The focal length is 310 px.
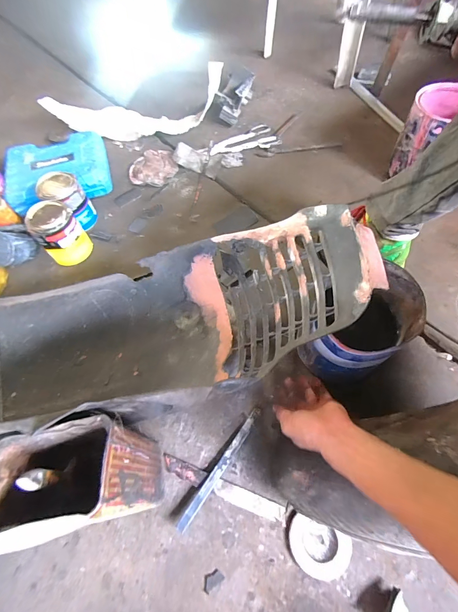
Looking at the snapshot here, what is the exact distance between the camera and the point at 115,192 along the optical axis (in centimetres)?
91.1

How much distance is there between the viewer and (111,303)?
66.9cm

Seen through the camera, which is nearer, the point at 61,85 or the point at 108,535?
the point at 108,535

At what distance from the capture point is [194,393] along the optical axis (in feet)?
1.256

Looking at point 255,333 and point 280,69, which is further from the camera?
point 280,69

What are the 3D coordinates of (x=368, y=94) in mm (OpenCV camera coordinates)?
(461, -698, 1027)

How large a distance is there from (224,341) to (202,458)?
8.40 inches

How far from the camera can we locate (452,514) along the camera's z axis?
0.275 metres

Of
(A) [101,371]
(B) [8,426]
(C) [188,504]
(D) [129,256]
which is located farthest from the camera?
(D) [129,256]

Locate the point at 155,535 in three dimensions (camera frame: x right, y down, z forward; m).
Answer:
(-0.122, 0.380, 0.514)

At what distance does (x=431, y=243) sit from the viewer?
29.04 inches

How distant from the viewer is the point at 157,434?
58.7 centimetres

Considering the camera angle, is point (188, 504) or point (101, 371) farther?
point (101, 371)

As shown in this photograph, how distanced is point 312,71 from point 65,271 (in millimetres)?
1107

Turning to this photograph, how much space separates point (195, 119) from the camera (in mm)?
1015

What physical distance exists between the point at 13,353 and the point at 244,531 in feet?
1.829

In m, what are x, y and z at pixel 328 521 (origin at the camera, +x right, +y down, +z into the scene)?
(0.134, 0.288, 0.416)

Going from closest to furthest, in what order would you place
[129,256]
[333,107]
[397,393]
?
[397,393] < [129,256] < [333,107]

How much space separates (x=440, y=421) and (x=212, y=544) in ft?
1.301

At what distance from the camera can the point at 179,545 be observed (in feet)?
1.658

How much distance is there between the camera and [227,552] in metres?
0.494

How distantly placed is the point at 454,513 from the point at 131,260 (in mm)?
744

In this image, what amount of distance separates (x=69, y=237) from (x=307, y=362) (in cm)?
61.1
